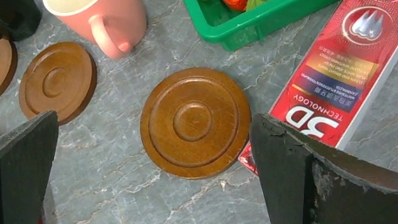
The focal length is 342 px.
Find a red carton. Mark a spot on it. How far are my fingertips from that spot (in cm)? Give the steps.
Where the fingertips would meet: pixel (151, 120), depth ≈ 14.9 cm
Red carton: pixel (351, 58), depth ≈ 26.4 cm
Ahead = object depth - fingertip depth = 26.4 - 14.9 = 11.5 cm
Right of the fingertips ≈ 15.3 cm
Down from the fingertips ≈ -3.5 cm
Total distance = √(ahead² + right² + down²) = √(11.5² + 15.3² + (-3.5)²) = 19.5 cm
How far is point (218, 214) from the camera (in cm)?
29.7
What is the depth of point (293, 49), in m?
0.325
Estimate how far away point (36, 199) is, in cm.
12.3
